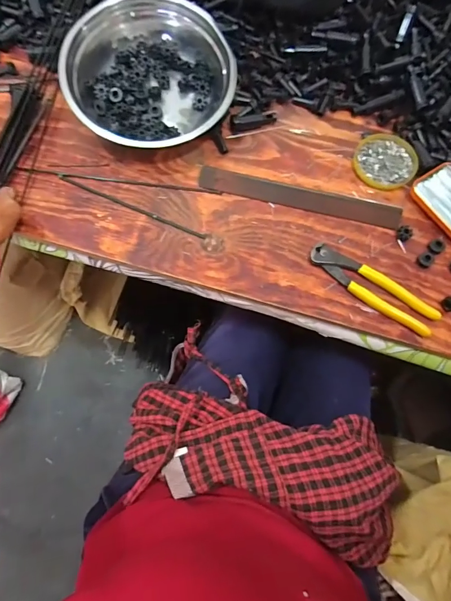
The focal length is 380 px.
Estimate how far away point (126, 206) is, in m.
0.504
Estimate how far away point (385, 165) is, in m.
0.517
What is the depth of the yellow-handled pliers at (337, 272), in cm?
46.2
